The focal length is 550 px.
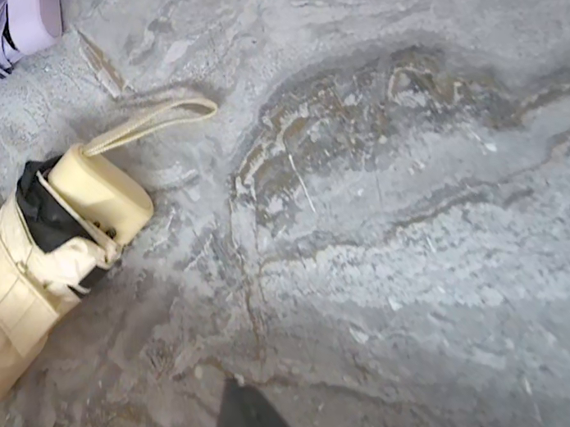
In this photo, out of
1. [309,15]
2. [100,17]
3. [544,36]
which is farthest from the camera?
[100,17]

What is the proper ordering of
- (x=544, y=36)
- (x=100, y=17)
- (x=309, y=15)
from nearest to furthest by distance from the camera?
(x=544, y=36) → (x=309, y=15) → (x=100, y=17)

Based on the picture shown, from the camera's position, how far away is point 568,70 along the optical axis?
25.3cm

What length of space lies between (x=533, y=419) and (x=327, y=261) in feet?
0.269

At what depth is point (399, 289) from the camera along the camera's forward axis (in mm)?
270

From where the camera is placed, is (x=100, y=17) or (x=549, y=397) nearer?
(x=549, y=397)

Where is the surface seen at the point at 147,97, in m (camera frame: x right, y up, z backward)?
(-0.074, 0.058, -0.299)

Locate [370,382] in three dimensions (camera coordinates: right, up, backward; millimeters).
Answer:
(29, -63, -273)

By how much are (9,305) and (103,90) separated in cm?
12.4

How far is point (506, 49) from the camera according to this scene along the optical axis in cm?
25.7

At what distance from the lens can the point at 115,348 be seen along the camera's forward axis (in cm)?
30.6

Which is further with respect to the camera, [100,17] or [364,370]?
[100,17]

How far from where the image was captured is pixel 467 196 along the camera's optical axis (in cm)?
26.2

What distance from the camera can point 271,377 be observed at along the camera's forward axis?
28.3 cm

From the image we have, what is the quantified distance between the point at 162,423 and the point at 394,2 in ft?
0.720

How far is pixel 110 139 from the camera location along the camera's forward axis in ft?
0.874

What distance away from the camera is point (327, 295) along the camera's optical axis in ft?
0.908

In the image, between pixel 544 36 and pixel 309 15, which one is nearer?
pixel 544 36

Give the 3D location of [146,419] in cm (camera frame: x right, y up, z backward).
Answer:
(-7.3, -9.9, -30.1)

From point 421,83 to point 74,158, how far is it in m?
0.159

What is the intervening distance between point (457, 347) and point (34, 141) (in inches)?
9.26

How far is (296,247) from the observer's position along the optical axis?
0.280 meters

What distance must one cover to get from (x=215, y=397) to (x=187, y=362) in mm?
19
